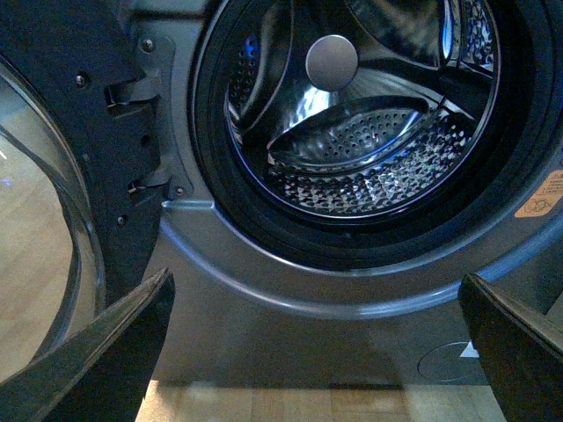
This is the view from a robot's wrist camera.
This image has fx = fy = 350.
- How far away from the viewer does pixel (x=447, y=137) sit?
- Approximately 73.2 centimeters.
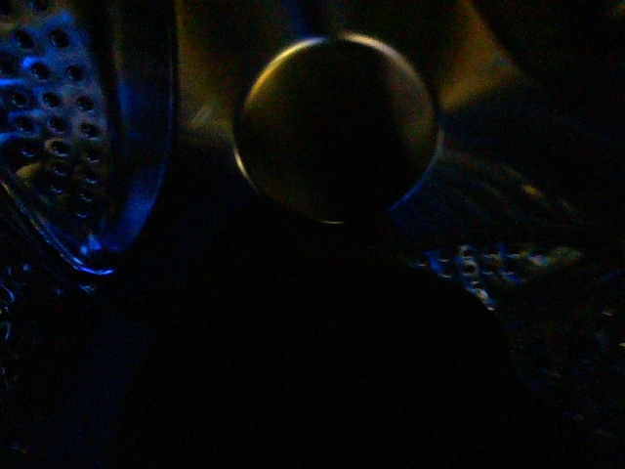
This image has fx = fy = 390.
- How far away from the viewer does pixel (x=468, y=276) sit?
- Approximately 29.3 centimeters.
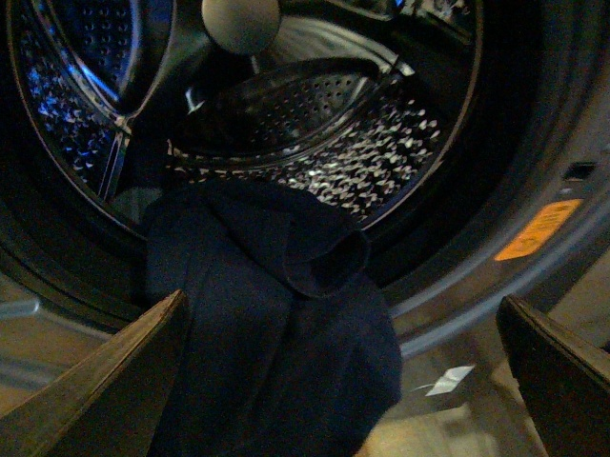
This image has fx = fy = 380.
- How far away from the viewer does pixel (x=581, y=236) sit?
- Approximately 30.7 centimeters.
